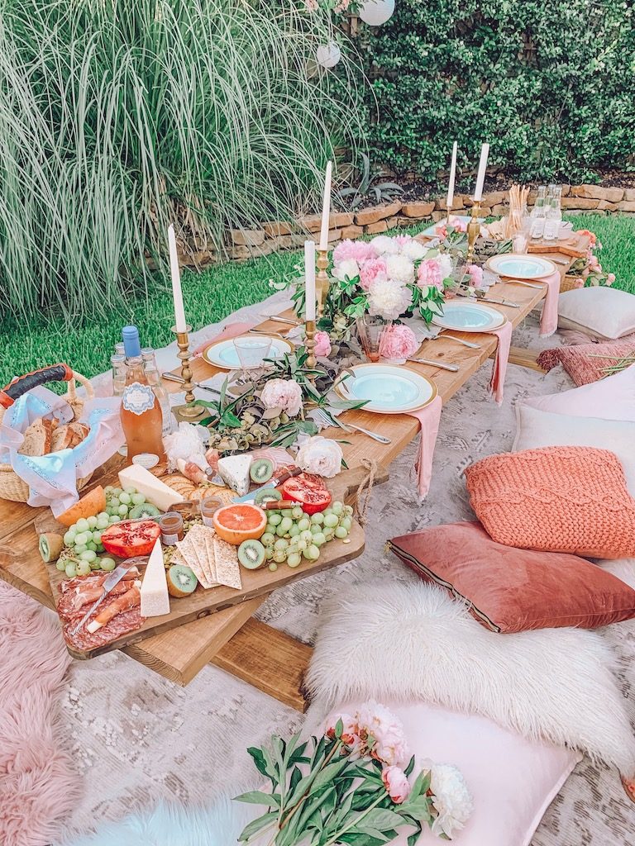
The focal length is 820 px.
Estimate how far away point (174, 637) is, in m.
1.366
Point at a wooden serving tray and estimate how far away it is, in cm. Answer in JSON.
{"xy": [221, 591], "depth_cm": 142.7}
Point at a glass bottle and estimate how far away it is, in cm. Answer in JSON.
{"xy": [139, 403], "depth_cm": 163.7}
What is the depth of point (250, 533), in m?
1.503
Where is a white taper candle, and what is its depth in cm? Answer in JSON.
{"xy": [176, 282], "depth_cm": 173.0}
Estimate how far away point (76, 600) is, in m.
1.380
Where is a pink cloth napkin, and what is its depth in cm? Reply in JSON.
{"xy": [427, 443], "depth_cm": 208.0}
